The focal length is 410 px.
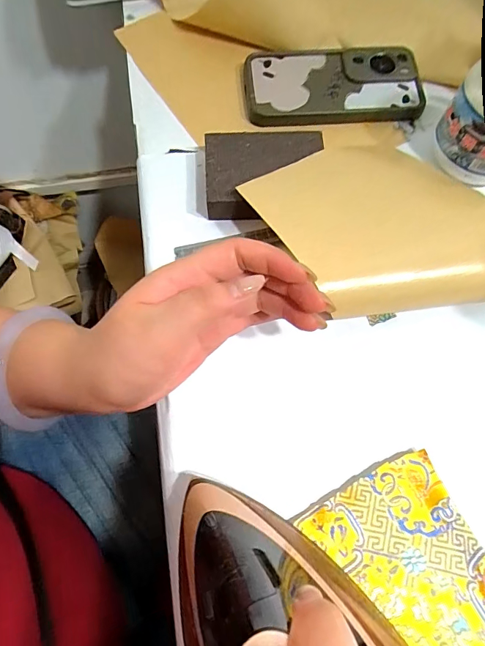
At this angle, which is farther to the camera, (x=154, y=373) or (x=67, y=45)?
(x=67, y=45)

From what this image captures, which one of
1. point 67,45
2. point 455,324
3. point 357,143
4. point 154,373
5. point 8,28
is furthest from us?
point 67,45

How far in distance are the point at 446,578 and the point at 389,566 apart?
1.35 inches

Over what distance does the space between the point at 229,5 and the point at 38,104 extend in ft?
1.230

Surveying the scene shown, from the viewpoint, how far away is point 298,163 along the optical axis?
0.320 metres

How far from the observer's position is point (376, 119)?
1.223ft

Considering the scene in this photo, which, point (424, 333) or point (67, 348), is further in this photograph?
point (424, 333)

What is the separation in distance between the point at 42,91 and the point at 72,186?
178 millimetres

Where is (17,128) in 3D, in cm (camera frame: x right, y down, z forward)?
(-36.7, -31.8, 66.8)

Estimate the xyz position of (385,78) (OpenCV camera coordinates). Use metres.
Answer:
(0.134, -0.229, 0.381)

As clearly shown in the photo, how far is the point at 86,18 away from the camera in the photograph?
469mm

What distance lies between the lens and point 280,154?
0.319 metres

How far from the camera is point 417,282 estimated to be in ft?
0.966

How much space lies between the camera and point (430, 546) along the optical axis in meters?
0.250

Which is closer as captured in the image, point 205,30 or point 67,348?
point 67,348

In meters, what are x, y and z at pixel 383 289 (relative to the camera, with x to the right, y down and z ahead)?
(0.102, -0.024, 0.296)

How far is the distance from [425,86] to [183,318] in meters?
0.344

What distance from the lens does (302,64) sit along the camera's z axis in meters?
0.378

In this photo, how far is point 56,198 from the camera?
0.745 m

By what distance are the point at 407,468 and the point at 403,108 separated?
0.314 m

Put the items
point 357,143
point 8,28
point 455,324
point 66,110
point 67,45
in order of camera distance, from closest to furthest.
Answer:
1. point 455,324
2. point 357,143
3. point 8,28
4. point 67,45
5. point 66,110

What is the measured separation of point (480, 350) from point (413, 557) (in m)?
0.159

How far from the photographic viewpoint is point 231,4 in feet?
1.337
